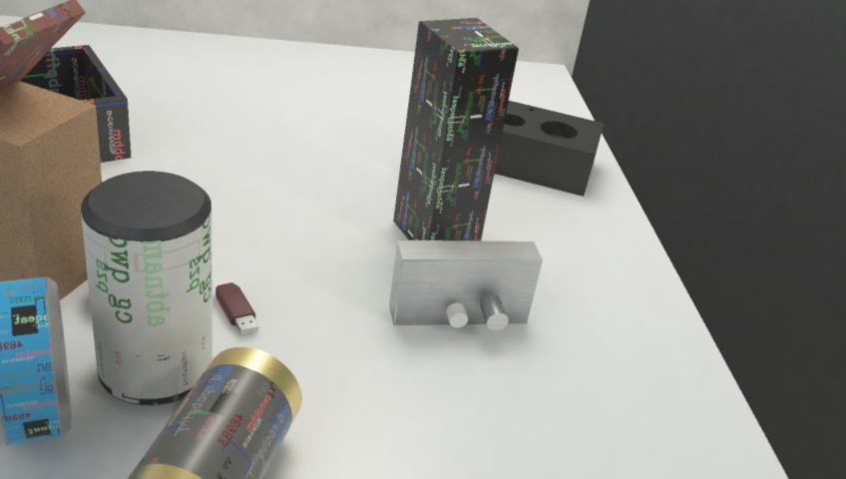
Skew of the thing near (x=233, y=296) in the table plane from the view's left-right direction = 61°
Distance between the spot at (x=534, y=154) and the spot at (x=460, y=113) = 18.3cm
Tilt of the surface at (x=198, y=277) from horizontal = 90°
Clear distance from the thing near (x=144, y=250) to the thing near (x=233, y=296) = 2.5cm
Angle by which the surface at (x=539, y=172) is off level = 90°
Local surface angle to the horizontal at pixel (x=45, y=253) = 90°
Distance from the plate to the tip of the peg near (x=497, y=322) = 2.0cm
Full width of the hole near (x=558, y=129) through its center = 3.4cm
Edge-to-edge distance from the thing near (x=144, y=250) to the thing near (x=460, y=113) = 18.5cm
